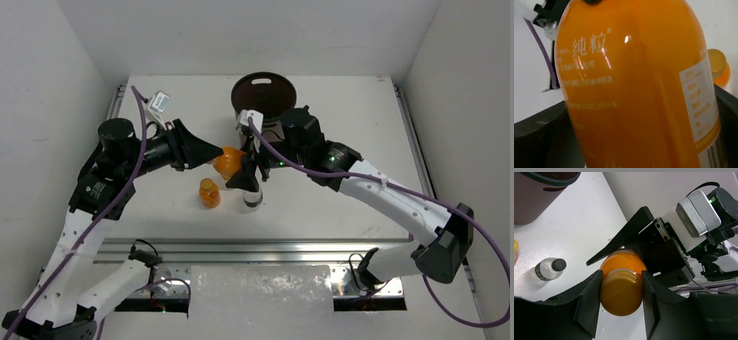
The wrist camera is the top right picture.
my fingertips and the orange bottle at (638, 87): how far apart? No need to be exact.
0.08 metres
